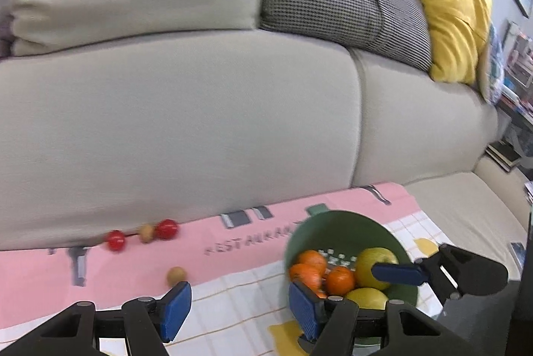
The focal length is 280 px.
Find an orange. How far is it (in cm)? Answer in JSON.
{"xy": [312, 258], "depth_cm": 37.4}
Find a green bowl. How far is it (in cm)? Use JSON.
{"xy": [341, 234], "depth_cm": 41.7}
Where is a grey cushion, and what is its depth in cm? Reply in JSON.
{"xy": [358, 8], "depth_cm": 39.9}
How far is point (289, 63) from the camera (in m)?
0.42
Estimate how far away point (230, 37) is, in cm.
38.1
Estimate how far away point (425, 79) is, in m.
0.56
